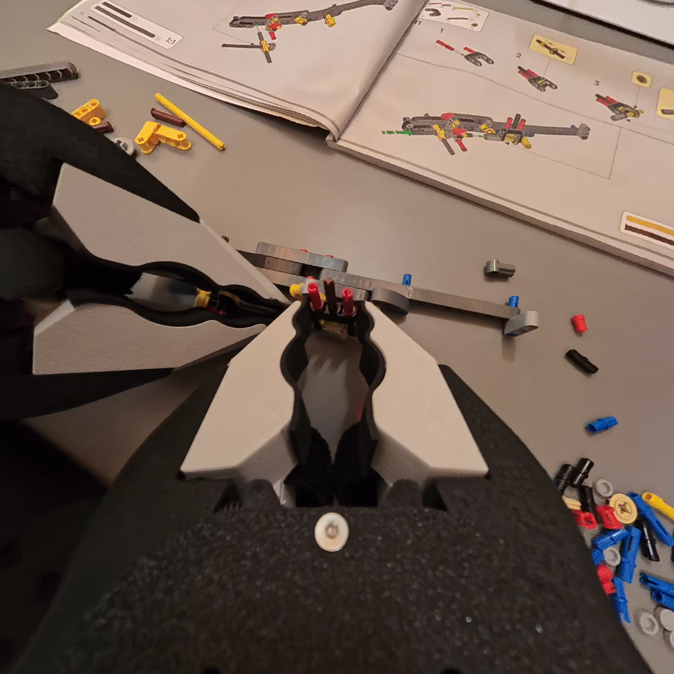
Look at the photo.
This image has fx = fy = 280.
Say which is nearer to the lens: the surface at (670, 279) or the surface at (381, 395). Looks like the surface at (381, 395).
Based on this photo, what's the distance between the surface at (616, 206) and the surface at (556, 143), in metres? 0.062 m
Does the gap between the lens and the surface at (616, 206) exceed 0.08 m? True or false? true
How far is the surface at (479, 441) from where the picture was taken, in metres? The depth is 0.069 m.
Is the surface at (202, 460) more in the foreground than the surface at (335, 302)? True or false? true
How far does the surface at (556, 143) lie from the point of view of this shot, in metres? 0.205 m.
